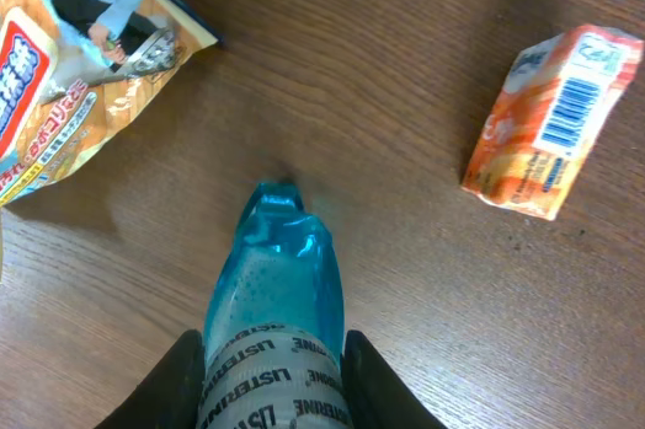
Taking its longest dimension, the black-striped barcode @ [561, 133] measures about 26 mm.
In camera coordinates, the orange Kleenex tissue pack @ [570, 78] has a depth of 154 mm.
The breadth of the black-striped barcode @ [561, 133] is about 13 mm.
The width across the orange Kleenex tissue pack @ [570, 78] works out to 46 mm.
